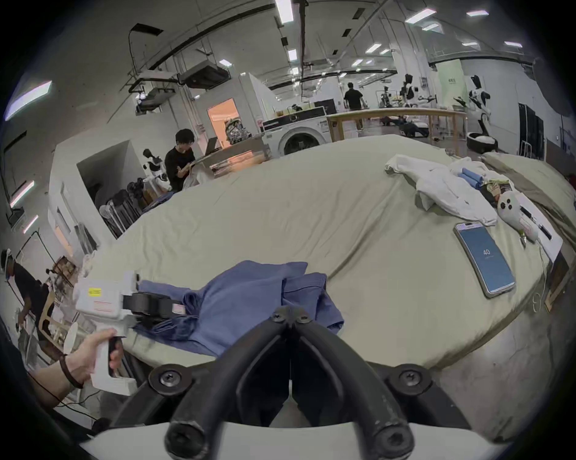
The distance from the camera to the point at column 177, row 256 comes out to 0.43 m.
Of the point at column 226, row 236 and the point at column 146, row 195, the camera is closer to the point at column 226, row 236.
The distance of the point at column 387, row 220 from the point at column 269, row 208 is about 0.31 m.
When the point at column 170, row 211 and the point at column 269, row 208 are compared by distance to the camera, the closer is the point at column 269, row 208.
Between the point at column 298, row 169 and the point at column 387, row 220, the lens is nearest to the point at column 387, row 220.
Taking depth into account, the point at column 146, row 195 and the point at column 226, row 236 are 5.21 m apart.
